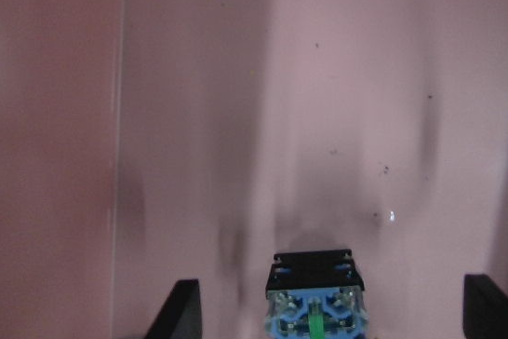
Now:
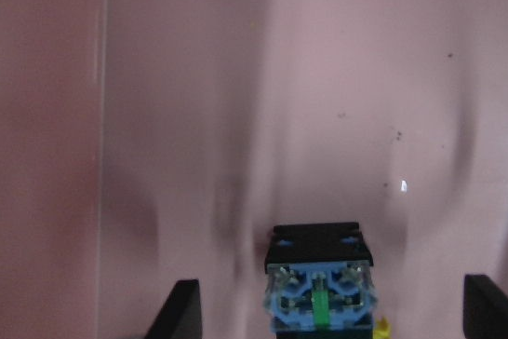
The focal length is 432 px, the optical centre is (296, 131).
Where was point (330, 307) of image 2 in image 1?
[325, 330]
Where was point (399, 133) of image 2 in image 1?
[386, 167]
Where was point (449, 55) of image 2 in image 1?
[429, 96]
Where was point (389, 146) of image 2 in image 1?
[377, 179]
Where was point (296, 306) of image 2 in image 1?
[294, 329]
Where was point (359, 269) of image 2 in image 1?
[351, 294]
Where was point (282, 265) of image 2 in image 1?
[281, 292]
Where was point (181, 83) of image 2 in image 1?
[188, 125]
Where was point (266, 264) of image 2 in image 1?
[267, 291]
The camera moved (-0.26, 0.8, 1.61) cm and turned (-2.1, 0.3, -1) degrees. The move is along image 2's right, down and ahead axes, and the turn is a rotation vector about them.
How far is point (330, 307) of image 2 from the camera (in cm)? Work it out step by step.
Match in image 1: (325, 330)
Lens distortion: small
Corrected for the turn = (325, 330) rotated by (2.1, -0.3, 1) degrees = (319, 312)
Shift in x = 319 - 330 = -11 px
Pixels from centre = 319 - 296 = 23 px
Depth = (focal length · move right - pixels from centre · move ahead) / shift = (432 · (-0.26) - 23 · 1.61) / (-11) = (-112.32 - 37.03) / (-11) = -149.35 / (-11) = 13.6 cm
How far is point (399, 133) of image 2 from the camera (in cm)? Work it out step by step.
Match in image 1: (386, 167)
Lens distortion: small
Corrected for the turn = (386, 167) rotated by (2.1, -0.3, 1) degrees = (383, 153)
Shift in y = 153 - 133 = 20 px
Pixels from centre = 153 - 131 = 22 px
Depth = (focal length · move down - pixels from centre · move ahead) / shift = (432 · 0.8 - 22 · 1.61) / 20 = (345.6 - 35.42) / 20 = 310.18 / 20 = 15.5 cm
